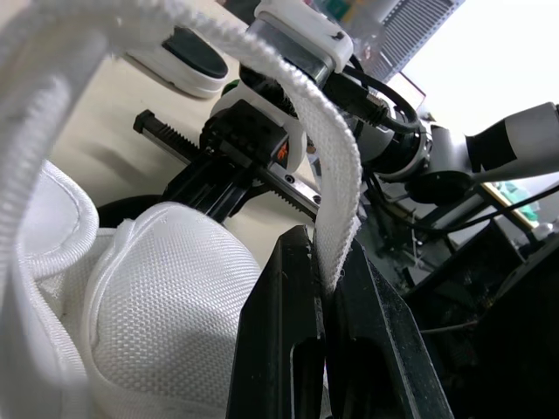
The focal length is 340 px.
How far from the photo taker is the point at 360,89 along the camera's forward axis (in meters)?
0.162

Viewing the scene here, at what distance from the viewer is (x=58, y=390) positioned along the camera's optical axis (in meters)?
0.073

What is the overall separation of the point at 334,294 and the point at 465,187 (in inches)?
13.10

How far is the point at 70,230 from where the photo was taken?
3.89 inches

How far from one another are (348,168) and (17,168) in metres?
0.053

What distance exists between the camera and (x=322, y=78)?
0.506 feet

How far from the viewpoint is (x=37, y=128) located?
55 millimetres

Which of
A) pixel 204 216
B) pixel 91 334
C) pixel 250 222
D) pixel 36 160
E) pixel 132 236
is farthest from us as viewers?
pixel 250 222

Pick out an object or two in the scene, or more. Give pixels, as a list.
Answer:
- white webbing strap (336, 167)

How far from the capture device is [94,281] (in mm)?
94

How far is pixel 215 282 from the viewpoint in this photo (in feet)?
0.374

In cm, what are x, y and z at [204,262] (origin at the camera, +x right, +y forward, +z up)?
(-2.6, 11.9, -1.8)

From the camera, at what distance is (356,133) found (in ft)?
0.924

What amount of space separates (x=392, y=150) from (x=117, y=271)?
10.34 inches

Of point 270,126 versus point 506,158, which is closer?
point 270,126

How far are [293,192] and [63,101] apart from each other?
0.451 ft

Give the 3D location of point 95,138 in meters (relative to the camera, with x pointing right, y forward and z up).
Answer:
(-0.116, 0.214, 0.045)

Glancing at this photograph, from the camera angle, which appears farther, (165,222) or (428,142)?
(428,142)
